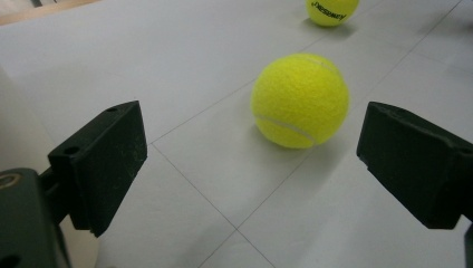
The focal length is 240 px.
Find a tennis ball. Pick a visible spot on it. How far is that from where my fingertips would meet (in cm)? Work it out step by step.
Where the fingertips would meet: at (246, 123), depth ~ 10.8 cm
Tennis ball: at (299, 94), depth ~ 14.3 cm
Ahead = object depth - fingertip depth = 14.3 - 10.8 = 3.5 cm
Right of the fingertips ~ 3.3 cm
Down from the fingertips ~ -1.9 cm
Straight-line distance = sqrt(ahead**2 + right**2 + down**2) = sqrt(3.5**2 + 3.3**2 + (-1.9)**2) = 5.2 cm
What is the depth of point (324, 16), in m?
0.305
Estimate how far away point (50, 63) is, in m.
0.254
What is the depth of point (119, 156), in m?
0.079
